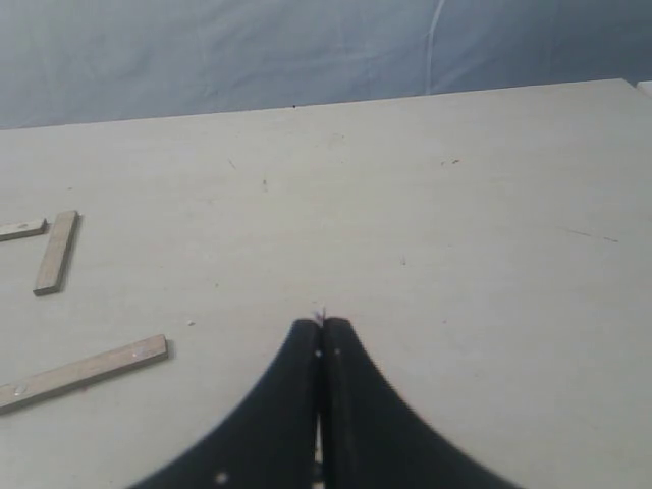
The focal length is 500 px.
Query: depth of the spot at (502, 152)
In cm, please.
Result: 52.9 centimetres
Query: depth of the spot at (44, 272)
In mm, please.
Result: 423 millimetres
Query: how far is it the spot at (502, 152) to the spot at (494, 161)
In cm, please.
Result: 2.1 centimetres
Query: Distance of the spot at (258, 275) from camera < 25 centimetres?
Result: No
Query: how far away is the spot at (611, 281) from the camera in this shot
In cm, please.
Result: 36.8 centimetres
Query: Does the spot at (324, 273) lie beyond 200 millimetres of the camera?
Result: Yes
